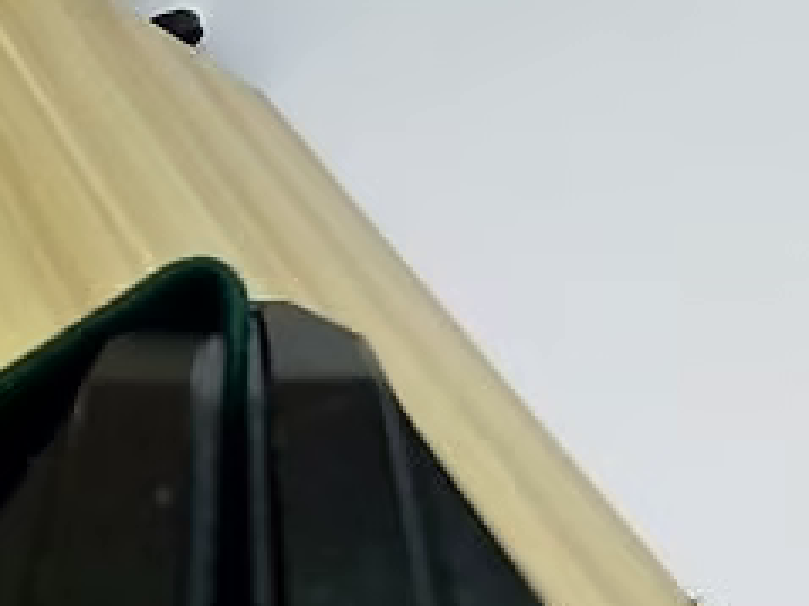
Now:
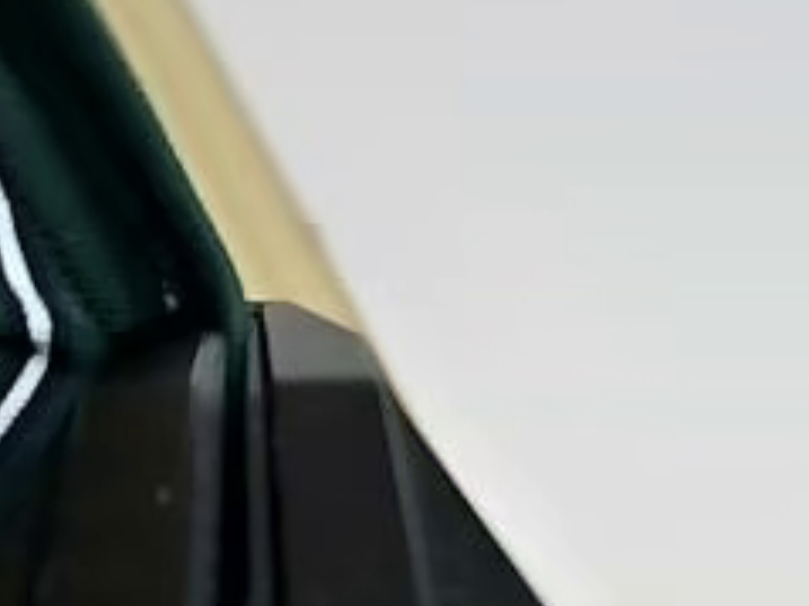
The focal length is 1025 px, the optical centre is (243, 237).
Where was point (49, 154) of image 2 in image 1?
moved
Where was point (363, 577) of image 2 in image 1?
on the gripper
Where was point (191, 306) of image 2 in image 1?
on the gripper
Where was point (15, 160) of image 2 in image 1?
moved
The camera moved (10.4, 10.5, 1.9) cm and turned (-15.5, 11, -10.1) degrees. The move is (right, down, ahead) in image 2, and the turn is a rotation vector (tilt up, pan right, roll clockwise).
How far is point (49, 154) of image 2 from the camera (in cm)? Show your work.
In image 1: it moved, so can't triangulate
Depth by eye ≈ 9.5 cm
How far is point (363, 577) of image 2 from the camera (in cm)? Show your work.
In image 1: it moves with the camera, so can't triangulate
Depth by eye ≈ 6.2 cm
